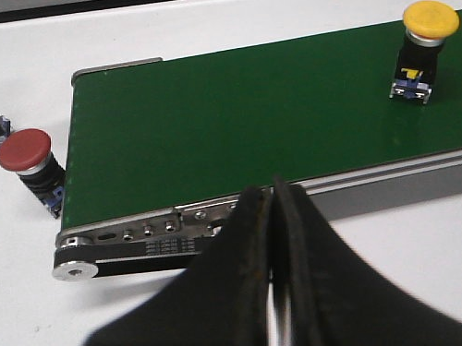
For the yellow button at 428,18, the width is 4 centimetres.
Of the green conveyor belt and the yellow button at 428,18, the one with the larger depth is the green conveyor belt.
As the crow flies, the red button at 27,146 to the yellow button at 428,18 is 30 centimetres.
